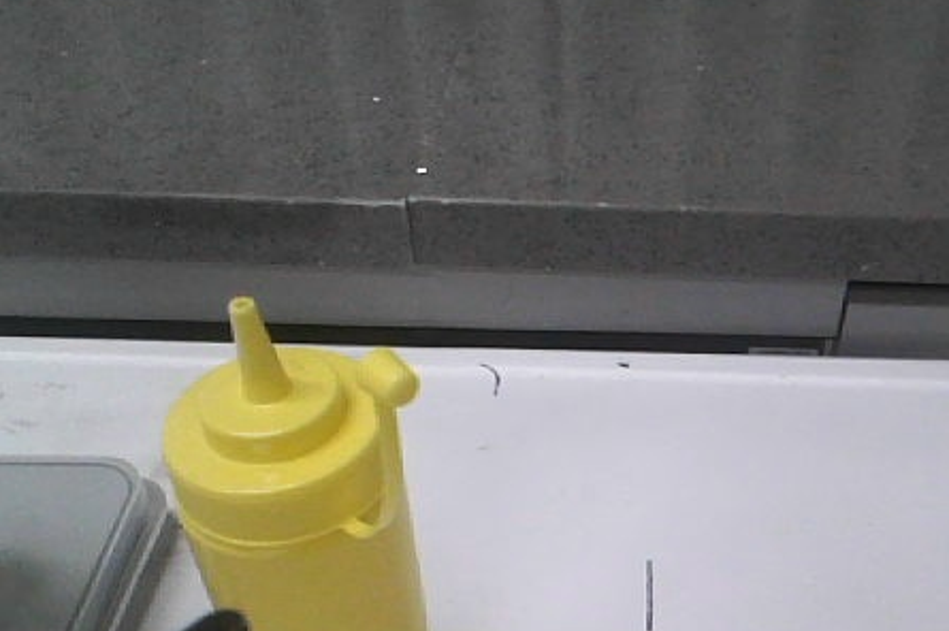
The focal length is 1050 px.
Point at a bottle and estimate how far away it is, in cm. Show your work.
Position in the image: (282, 438)
Opposite edges: (197, 560), (412, 546)
Span in pixels = √((412 - 197)² + (560 - 546)²) = 215 px
Actual span ≈ 5.8 cm
Depth = focal length × actual span / span in pixels = 1050 × 5.8 / 215 = 28.3 cm
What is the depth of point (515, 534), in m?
0.472
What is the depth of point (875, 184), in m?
0.526
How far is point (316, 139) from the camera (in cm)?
54.9
